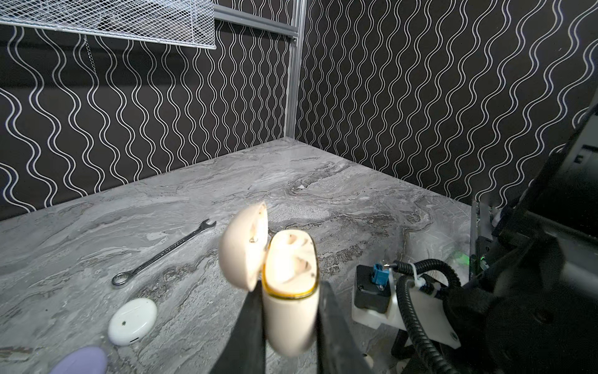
> I'm curious how wide the lid located at 244,240 is. Reply in plain English.
I'd estimate 1.7 cm.
> Depth estimate for the lid located at 244,240, please. Reply in plain English.
The depth is 7.3 cm.
